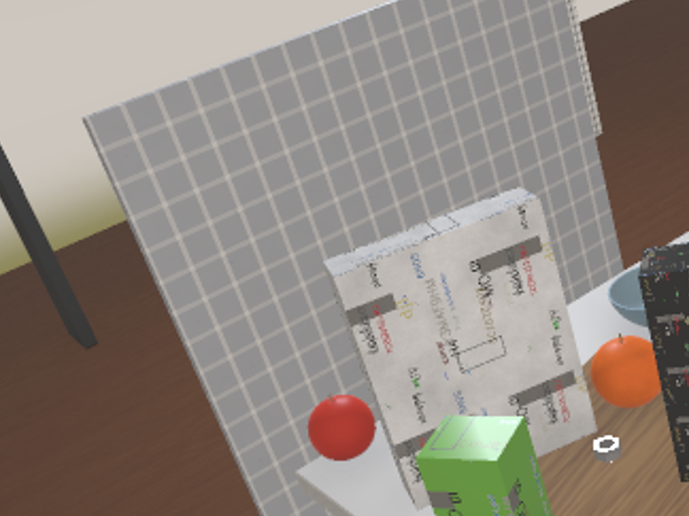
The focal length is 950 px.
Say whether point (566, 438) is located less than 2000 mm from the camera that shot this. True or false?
true
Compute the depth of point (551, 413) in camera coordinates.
Close to 983 mm.
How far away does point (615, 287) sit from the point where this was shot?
About 1213 mm.
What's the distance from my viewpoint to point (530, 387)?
About 969 mm.
